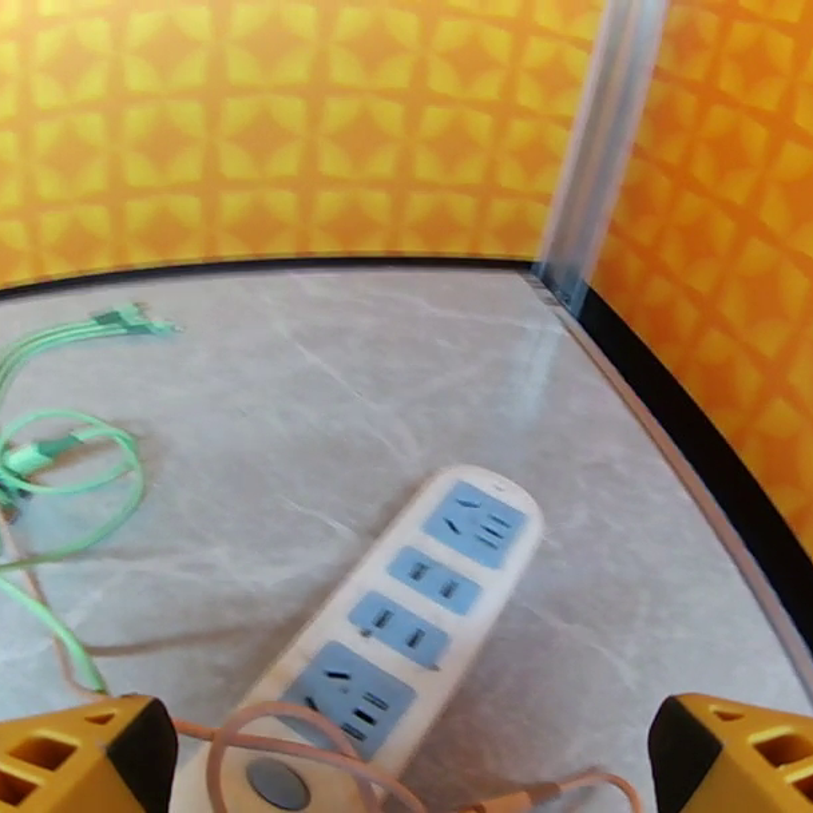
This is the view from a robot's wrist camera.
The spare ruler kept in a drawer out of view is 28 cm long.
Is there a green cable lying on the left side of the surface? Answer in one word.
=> Yes
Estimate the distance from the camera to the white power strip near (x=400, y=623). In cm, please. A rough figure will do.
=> 18
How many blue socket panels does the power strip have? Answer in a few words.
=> Four blue panels.
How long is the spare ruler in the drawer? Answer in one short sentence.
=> The spare ruler is 28 cm long.
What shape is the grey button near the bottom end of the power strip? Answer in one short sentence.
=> The button is oval.
